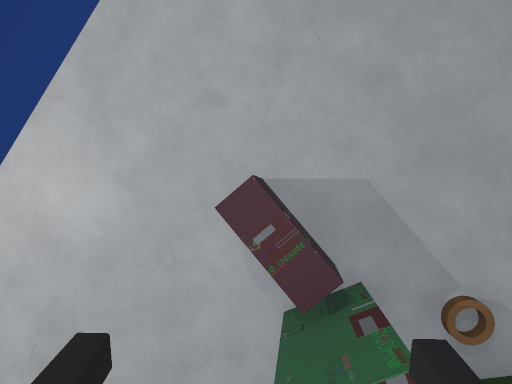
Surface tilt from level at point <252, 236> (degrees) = 0
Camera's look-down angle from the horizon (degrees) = 84
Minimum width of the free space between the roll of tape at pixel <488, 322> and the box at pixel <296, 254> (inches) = 5.1
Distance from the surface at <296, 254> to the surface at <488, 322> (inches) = 9.2
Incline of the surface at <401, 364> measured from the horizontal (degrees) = 90
